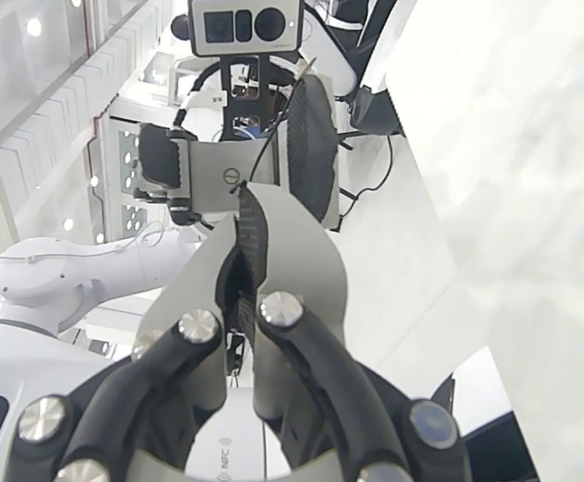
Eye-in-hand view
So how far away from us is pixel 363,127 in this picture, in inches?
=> approximately 74.3 in
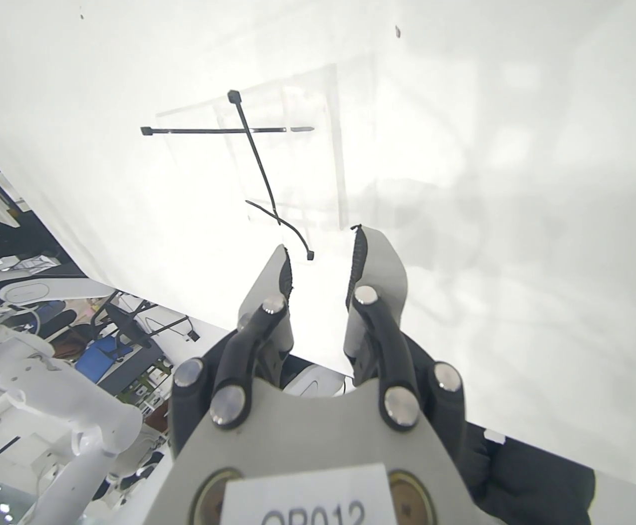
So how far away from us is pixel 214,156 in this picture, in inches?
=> approximately 7.1 in
